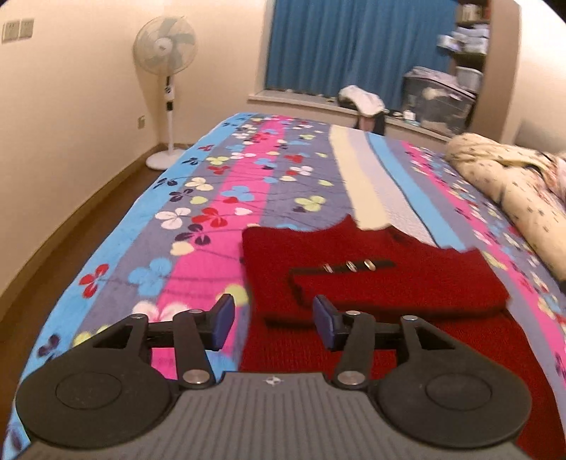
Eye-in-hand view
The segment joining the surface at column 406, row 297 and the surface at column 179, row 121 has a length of 202.7 centimeters.
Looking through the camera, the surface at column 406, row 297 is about 32.7 centimeters away.
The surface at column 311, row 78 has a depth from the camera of 218.3 centimeters.
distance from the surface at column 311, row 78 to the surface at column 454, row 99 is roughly 134.1 centimeters
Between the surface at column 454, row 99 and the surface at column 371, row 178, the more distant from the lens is the surface at column 454, row 99.
